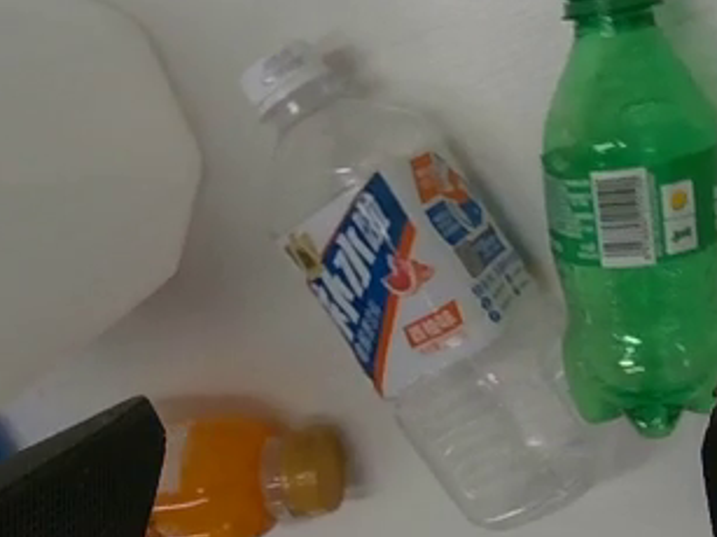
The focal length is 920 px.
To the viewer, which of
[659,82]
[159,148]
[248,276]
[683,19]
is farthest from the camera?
[248,276]

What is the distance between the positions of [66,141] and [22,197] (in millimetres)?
32

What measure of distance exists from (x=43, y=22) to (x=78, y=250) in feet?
0.290

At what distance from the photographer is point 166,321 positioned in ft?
1.497

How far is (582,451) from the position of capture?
0.330 m

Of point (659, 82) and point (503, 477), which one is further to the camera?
point (503, 477)

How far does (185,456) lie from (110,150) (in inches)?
5.25

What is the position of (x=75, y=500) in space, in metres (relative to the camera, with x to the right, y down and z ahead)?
(-0.036, 0.030, 0.122)

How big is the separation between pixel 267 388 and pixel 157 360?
63 mm

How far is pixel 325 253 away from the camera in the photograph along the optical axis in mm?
324

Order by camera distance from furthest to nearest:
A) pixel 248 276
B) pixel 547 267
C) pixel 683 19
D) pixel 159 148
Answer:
pixel 248 276 > pixel 159 148 > pixel 547 267 > pixel 683 19

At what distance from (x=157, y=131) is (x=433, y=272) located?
0.147 metres

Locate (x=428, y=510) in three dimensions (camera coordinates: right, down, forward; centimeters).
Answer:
(3.3, 11.4, 42.5)

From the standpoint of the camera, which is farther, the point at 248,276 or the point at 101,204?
the point at 248,276

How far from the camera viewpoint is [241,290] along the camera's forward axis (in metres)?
0.430

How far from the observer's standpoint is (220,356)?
1.474 ft

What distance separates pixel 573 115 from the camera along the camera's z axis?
28.1cm

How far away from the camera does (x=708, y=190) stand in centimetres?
27.5

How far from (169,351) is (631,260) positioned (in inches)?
10.25

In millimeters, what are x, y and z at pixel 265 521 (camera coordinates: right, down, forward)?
(-41, 114, 412)

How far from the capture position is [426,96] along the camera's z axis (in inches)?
14.01

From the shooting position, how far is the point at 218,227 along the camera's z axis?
16.67 inches

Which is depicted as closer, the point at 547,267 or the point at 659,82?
the point at 659,82
